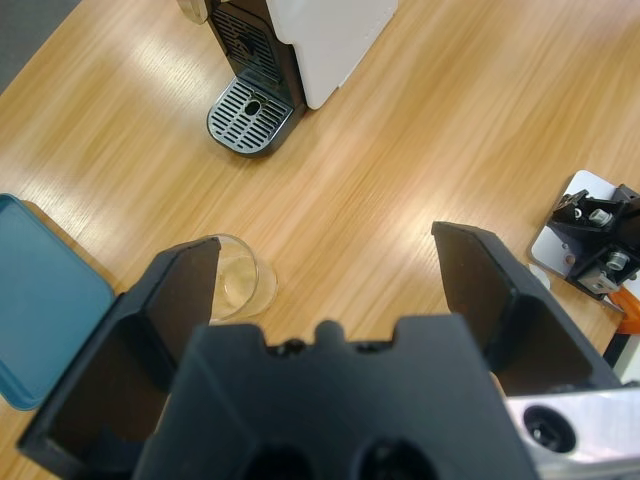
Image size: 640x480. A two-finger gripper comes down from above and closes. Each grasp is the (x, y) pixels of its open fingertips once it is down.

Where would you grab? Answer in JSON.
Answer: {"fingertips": [[232, 282], [284, 301]]}

